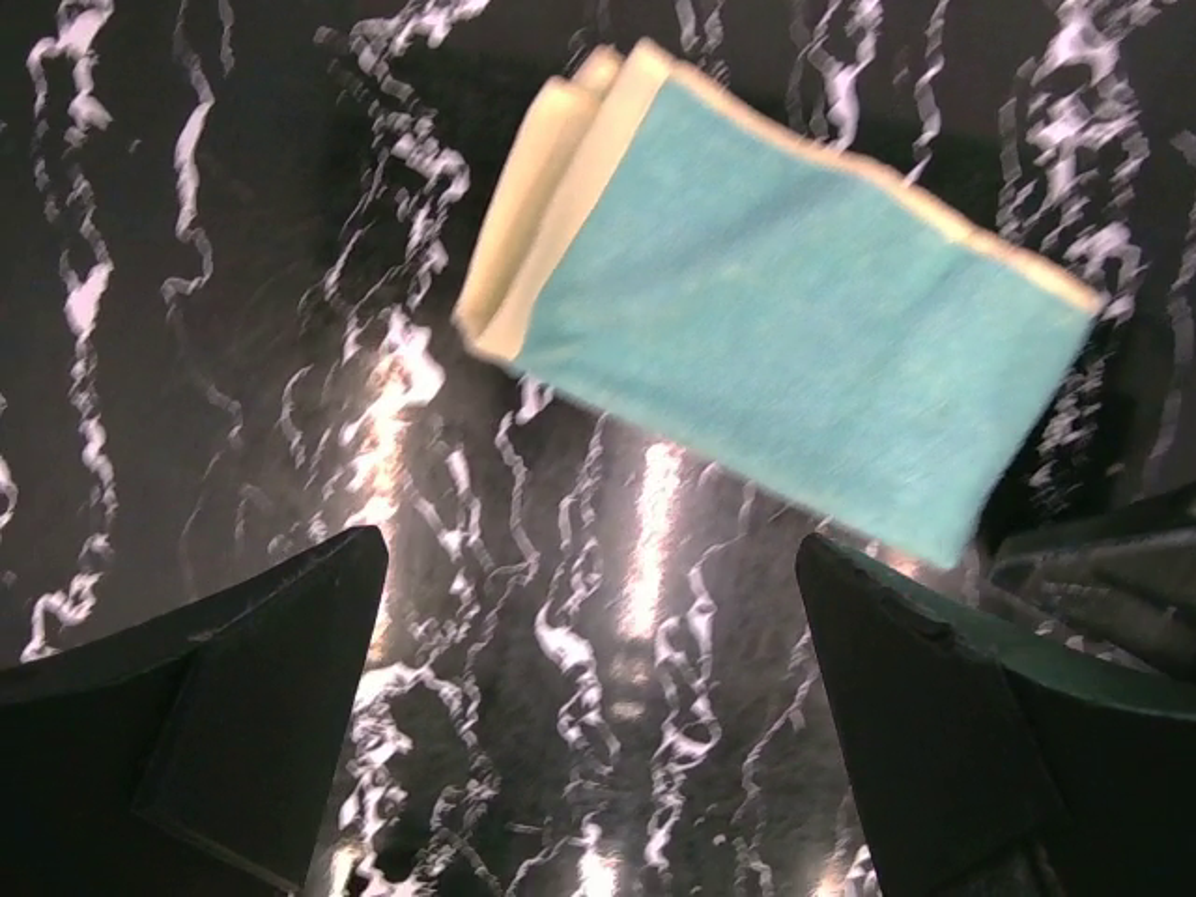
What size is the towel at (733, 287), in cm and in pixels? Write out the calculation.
Actual size ≈ 23.7 cm
Endpoints: (507, 168), (1022, 440)
Size in the image = √((1022 − 507)² + (440 − 168)²) = 582 px
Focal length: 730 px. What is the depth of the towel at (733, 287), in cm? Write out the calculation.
Distance from the camera = focal length × actual size / size in the image = 730 × 23.7 / 582 = 29.7 cm
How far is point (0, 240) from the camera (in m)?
0.274
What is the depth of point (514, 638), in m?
0.325
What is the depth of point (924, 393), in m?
0.299
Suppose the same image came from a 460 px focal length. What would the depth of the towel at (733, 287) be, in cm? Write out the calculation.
Distance from the camera = focal length × actual size / size in the image = 460 × 23.7 / 582 = 18.7 cm
